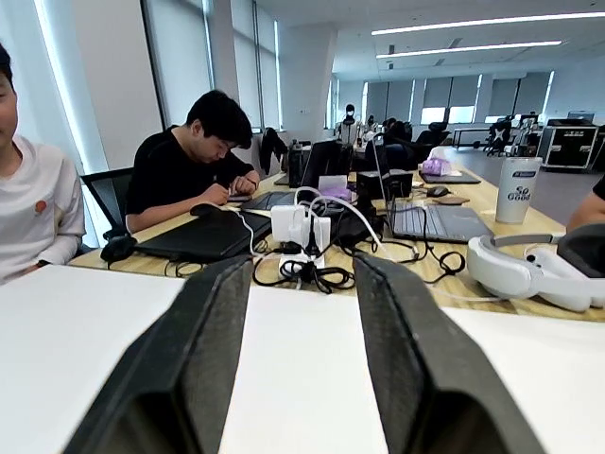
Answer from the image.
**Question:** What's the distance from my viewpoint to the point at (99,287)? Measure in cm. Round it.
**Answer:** 53 centimeters

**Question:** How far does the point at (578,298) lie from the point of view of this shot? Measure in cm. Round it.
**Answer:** 41 centimeters

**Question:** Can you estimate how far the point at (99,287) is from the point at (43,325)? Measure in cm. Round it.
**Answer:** 11 centimeters

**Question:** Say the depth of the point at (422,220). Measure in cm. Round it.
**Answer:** 80 centimeters

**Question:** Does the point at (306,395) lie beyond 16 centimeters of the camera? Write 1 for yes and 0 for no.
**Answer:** 1

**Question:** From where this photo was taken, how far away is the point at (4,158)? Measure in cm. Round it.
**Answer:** 70 centimeters

